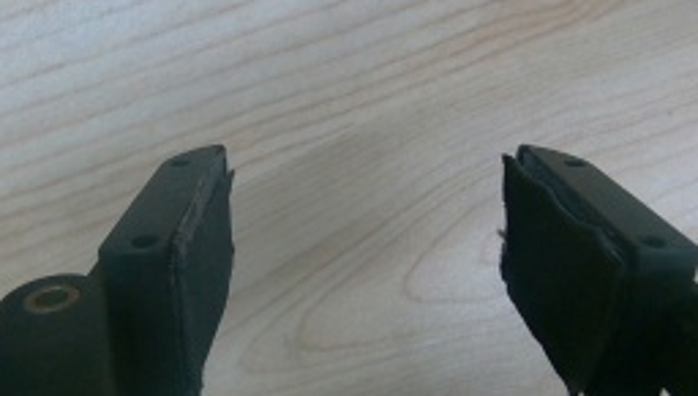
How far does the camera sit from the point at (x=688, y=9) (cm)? Close to 16 cm.
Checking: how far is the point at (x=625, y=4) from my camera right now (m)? The depth is 0.16 m.
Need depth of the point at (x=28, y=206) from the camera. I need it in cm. Approximately 14 cm.
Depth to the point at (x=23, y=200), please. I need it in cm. About 14 cm from the camera.
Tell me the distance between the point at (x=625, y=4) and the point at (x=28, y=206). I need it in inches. It comes to 6 in.
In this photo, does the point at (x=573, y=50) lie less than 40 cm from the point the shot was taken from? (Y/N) Y
